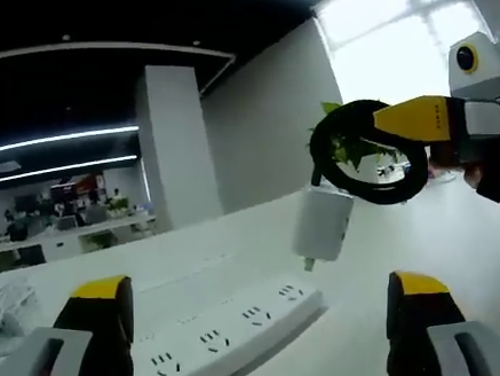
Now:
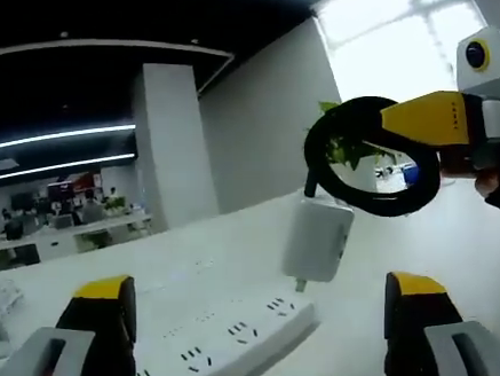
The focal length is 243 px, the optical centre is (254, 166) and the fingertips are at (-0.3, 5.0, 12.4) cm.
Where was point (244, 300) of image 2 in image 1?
[256, 289]
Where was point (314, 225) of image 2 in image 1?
[319, 210]
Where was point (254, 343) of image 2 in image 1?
[267, 325]
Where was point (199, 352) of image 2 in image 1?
[217, 334]
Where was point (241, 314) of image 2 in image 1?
[254, 300]
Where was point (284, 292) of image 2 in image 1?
[293, 280]
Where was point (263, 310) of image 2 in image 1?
[275, 295]
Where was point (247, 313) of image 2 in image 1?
[260, 299]
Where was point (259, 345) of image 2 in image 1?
[271, 327]
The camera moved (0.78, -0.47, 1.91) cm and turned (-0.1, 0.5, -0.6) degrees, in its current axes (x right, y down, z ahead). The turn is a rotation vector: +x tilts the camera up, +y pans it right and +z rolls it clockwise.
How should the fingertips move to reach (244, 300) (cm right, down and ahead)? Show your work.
In image 1: (256, 289)
Lens distortion: too large to triangulate
Depth ≈ 20.3 cm
Right of the camera ≈ -0.9 cm
Down from the camera ≈ 12.5 cm
From the fingertips = (right, down, depth) − fingertips = (-0.9, 12.5, 20.3) − (-0.3, 5.0, 12.4) = (-0.6, 7.5, 7.9) cm
Between the fingers? no
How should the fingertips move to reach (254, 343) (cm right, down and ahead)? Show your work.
In image 1: (267, 325)
Lens distortion: too large to triangulate
Depth ≈ 14.8 cm
Right of the camera ≈ 0.0 cm
Down from the camera ≈ 13.3 cm
From the fingertips = (right, down, depth) − fingertips = (0.0, 13.3, 14.8) − (-0.3, 5.0, 12.4) = (0.3, 8.3, 2.4) cm
Between the fingers? no
